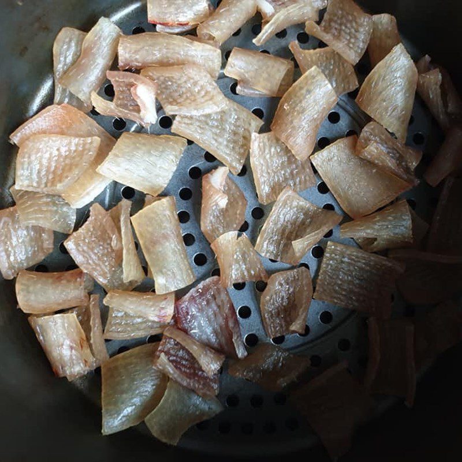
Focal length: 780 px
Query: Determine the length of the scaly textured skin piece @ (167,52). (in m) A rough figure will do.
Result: roughly 0.04 meters
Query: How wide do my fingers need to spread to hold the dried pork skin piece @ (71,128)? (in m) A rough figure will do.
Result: roughly 0.04 meters
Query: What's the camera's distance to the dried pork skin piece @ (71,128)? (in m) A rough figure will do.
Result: roughly 0.33 meters
